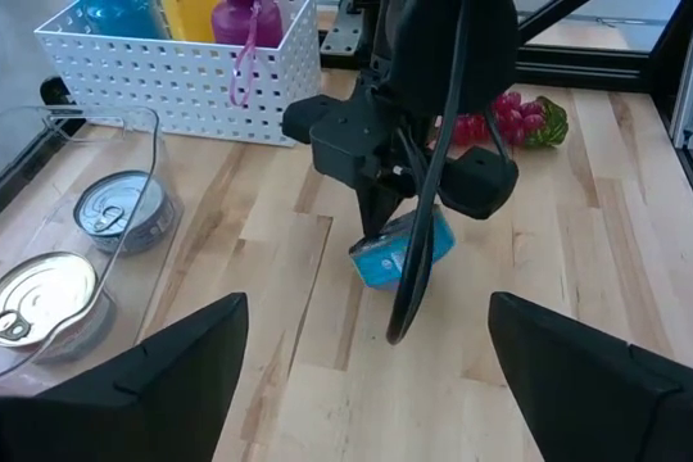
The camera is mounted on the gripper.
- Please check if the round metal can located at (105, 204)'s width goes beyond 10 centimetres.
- Nope.
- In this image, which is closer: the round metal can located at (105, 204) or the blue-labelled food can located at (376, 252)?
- The blue-labelled food can.
